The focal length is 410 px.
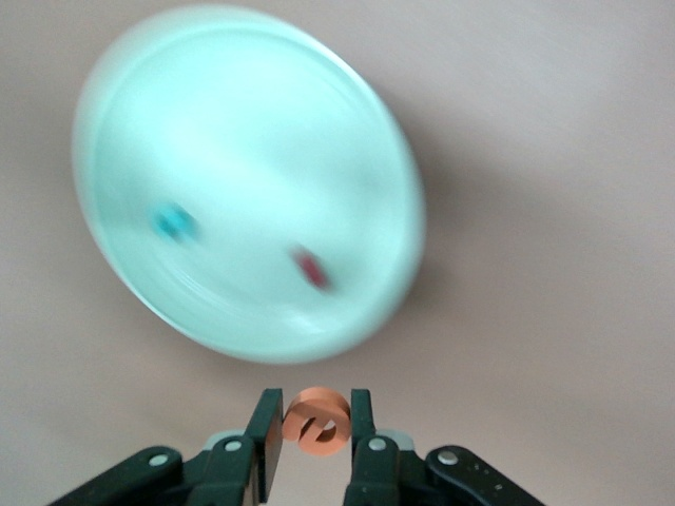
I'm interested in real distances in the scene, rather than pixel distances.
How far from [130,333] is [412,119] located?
0.863 ft

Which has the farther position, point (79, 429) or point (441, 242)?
point (79, 429)

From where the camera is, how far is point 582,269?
23.5 cm

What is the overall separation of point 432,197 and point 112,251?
200 millimetres

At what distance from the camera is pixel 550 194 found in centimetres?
22.3

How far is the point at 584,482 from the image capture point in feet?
0.972

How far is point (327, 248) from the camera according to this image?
0.254 metres

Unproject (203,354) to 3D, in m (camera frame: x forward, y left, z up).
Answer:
(0.313, 0.106, -0.075)

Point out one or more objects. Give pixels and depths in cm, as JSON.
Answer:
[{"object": "green plate", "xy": [137, 116], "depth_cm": 23.3}, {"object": "bare brown bench", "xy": [548, 190], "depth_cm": 22.2}]

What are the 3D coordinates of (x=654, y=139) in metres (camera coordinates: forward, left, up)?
(0.203, -0.157, 0.059)

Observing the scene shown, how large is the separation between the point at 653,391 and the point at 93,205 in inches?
14.45

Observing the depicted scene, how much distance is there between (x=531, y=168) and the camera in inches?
8.63

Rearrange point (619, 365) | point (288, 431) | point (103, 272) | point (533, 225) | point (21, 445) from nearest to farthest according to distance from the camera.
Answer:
point (288, 431), point (533, 225), point (619, 365), point (103, 272), point (21, 445)

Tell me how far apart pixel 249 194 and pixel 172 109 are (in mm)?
65

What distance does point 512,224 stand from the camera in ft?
0.763

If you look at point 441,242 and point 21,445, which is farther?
point 21,445

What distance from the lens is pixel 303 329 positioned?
10.71 inches

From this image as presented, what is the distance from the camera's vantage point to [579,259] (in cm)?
23.3
